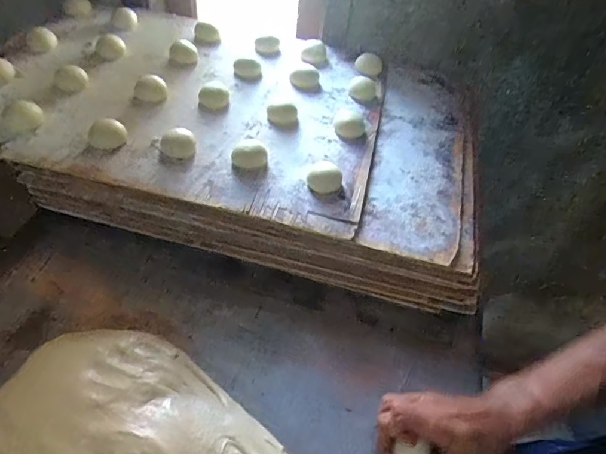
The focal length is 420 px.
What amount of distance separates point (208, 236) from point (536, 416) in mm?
413

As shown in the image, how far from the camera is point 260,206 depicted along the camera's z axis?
1.650ft

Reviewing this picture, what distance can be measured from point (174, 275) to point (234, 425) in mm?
208

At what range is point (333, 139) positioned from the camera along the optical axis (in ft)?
1.96

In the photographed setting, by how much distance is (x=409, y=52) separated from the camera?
32.50 inches

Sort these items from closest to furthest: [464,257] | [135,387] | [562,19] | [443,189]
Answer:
[135,387], [464,257], [443,189], [562,19]

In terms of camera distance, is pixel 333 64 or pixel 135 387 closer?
pixel 135 387

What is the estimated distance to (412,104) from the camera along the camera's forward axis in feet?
2.23

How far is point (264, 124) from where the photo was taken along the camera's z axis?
60.8 cm

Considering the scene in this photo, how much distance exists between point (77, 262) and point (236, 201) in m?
0.24

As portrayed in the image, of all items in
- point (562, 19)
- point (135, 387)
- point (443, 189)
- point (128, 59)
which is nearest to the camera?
point (135, 387)

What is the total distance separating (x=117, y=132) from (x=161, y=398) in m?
0.35

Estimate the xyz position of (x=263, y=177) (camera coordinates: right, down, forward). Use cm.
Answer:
(-5.0, -6.4, 53.7)

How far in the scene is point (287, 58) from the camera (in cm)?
74.1

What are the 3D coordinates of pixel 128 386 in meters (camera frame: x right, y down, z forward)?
(-0.172, 0.158, 0.413)

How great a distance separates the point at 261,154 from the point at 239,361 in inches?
10.15

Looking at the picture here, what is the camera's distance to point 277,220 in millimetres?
499

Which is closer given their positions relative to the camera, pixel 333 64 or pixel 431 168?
pixel 431 168

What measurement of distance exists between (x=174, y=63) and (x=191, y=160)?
9.80 inches

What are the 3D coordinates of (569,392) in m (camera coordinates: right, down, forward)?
(0.253, 0.156, 0.395)

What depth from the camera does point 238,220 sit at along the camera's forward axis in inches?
20.23

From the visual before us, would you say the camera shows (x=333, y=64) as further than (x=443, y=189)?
Yes

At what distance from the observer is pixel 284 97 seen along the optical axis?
0.66 meters
